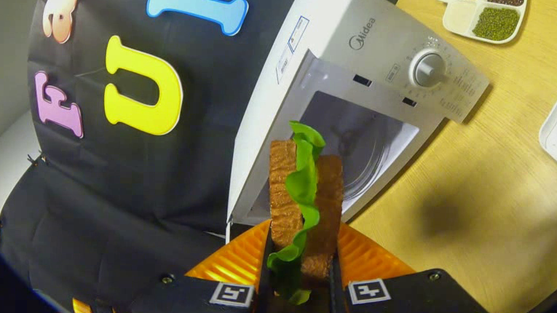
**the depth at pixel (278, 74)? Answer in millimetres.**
Approximately 291 millimetres

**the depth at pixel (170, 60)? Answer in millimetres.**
Approximately 546 millimetres

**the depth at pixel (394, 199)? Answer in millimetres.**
Approximately 378 millimetres

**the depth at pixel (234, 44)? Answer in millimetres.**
Approximately 530 millimetres

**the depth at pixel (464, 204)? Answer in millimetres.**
Approximately 240 millimetres

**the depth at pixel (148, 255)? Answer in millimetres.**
Approximately 810 millimetres

